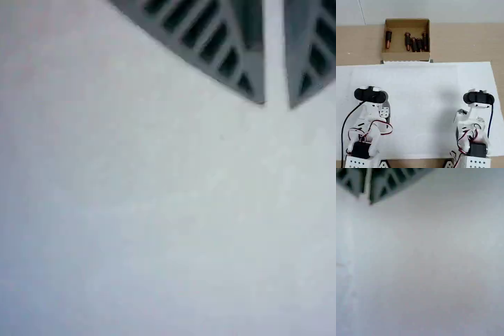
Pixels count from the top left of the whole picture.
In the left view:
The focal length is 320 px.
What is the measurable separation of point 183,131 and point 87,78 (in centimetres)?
7.5

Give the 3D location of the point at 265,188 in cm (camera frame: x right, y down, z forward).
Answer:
(5.9, 1.2, 19.1)

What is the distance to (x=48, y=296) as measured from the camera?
0.156 m

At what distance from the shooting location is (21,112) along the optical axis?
19.8cm

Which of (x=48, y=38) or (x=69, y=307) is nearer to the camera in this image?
(x=69, y=307)

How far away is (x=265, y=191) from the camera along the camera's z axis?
0.190m

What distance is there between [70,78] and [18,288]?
132 mm

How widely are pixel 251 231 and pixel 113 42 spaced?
16.1cm

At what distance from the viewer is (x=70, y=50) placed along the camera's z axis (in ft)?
0.737

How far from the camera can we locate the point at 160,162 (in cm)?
19.2

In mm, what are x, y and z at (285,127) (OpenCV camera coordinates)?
(78, -27, 211)

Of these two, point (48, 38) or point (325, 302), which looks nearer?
point (325, 302)

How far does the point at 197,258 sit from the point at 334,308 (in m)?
0.074

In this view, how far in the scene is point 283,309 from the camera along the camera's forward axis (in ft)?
0.533

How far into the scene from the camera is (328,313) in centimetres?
16.3

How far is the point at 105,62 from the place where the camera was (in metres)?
0.223
